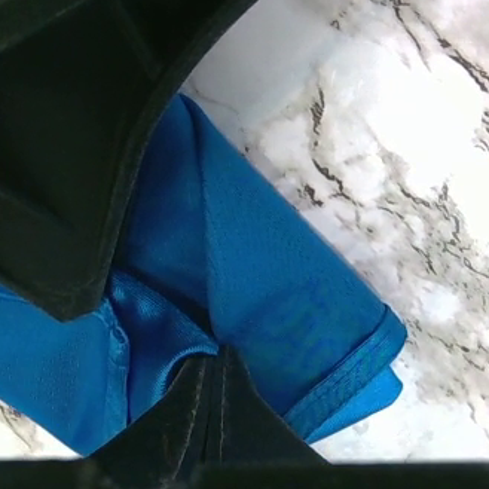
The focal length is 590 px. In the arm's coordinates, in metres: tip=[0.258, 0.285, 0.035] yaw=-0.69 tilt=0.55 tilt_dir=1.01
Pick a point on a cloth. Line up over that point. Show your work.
Cloth: at (219, 265)
Spot straight below the gripper: (226, 329)
Error right in the picture ≈ 0.000 m
Error up in the picture ≈ 0.025 m
Picture right, in the arm's axes = (cos(yaw), sin(yaw)) = (cos(-0.69), sin(-0.69)) = (0.771, -0.637)
Picture up, in the arm's axes = (-sin(yaw), cos(yaw)) = (0.637, 0.771)
Move = error right × picture right + error up × picture up = 0.000 × (0.771, -0.637) + 0.025 × (0.637, 0.771) = (0.016, 0.019) m
New position = tip + move = (0.258, 0.285) + (0.016, 0.019) = (0.274, 0.304) m
Distance to move = √(0.016² + 0.019²) = 0.025 m
Lined up before moving (within 0.02 m)? 0.025 ≥ 0.02, so no
